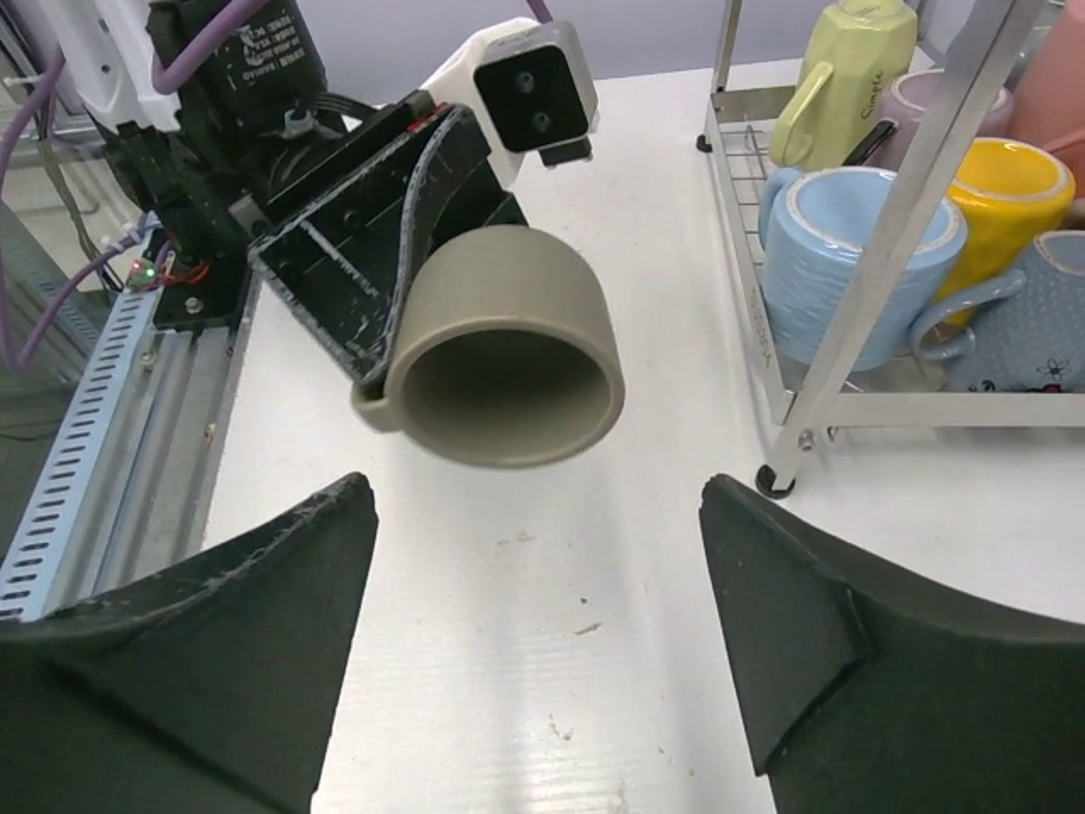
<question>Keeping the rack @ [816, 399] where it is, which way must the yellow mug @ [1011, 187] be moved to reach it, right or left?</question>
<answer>left</answer>
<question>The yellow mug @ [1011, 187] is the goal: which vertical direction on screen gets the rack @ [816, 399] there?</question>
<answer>up</answer>
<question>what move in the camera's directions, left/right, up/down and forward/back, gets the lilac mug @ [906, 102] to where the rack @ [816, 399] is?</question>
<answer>left: 10.3cm, down: 20.0cm, back: 10.0cm</answer>
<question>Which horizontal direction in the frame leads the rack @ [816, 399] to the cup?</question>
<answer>left</answer>
